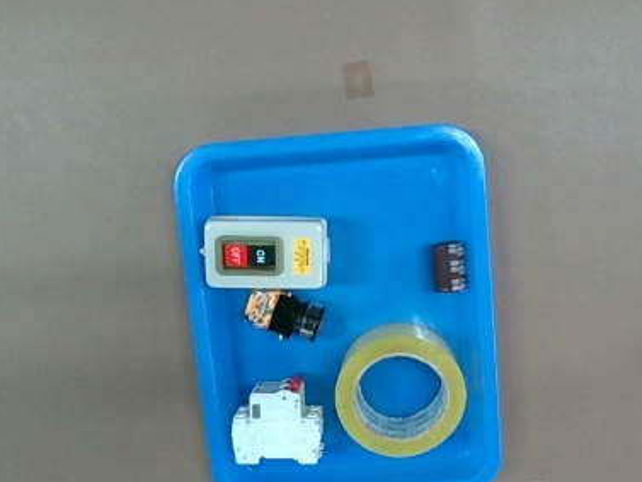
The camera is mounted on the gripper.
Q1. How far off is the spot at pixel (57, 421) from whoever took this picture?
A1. The z-distance from the camera to the spot at pixel (57, 421) is 64.1cm.

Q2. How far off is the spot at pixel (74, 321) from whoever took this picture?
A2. The z-distance from the camera to the spot at pixel (74, 321) is 62.8cm.

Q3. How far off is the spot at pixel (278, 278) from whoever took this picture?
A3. The z-distance from the camera to the spot at pixel (278, 278) is 55.0cm.

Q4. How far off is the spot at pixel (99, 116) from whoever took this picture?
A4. The z-distance from the camera to the spot at pixel (99, 116) is 60.4cm.

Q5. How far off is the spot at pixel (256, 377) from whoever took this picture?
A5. The z-distance from the camera to the spot at pixel (256, 377) is 61.7cm.

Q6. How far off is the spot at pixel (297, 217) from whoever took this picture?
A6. The z-distance from the camera to the spot at pixel (297, 217) is 59.6cm.

